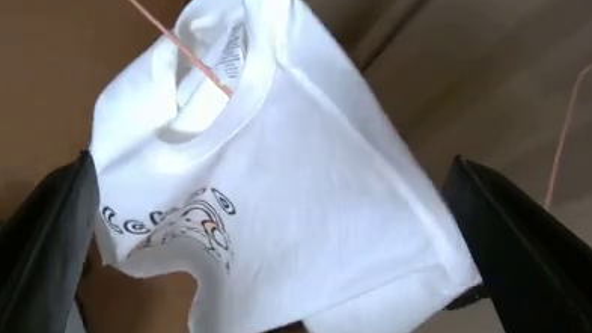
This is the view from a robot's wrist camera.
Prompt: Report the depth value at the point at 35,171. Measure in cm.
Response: Maybe 128.8cm.

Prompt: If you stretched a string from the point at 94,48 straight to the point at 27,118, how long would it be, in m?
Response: My estimate is 0.309m.

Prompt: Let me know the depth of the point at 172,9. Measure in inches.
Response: 65.0in.

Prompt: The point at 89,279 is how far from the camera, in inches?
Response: The camera is 49.2in from the point at 89,279.

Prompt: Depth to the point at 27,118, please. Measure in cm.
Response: Roughly 133.8cm.

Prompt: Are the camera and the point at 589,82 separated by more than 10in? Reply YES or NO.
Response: YES

